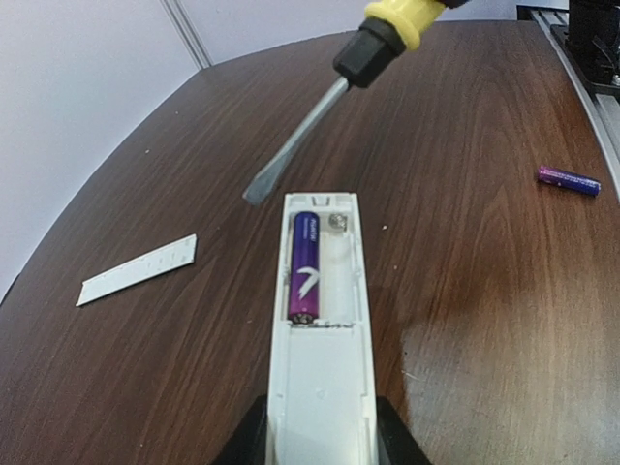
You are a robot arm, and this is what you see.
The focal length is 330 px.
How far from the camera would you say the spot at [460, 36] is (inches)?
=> Around 14.1in.
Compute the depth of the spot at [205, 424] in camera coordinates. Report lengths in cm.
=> The camera is 15.1cm from the spot at [205, 424].
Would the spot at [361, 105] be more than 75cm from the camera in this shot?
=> nope
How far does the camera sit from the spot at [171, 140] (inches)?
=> 16.5in.
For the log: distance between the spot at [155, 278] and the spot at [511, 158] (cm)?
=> Straight line: 28.4cm.
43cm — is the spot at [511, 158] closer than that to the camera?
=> yep
